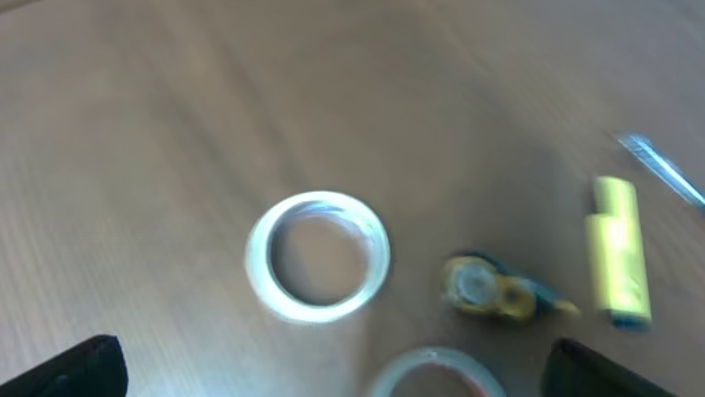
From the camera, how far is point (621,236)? 34.9 cm
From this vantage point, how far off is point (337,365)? 30.6 cm
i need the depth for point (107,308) 30.8 cm
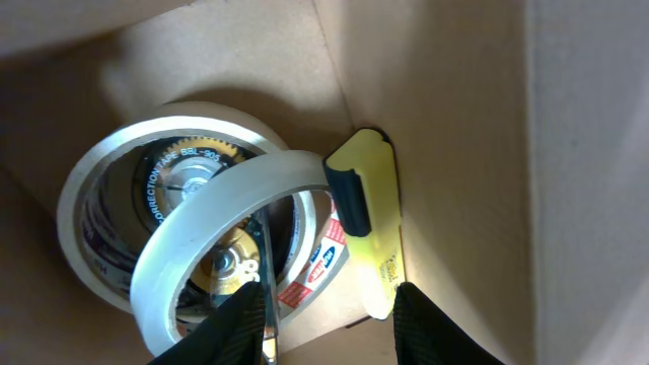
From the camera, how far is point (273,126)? 13.9 cm
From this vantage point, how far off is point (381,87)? 10.1 cm
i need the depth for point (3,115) 11.4 cm
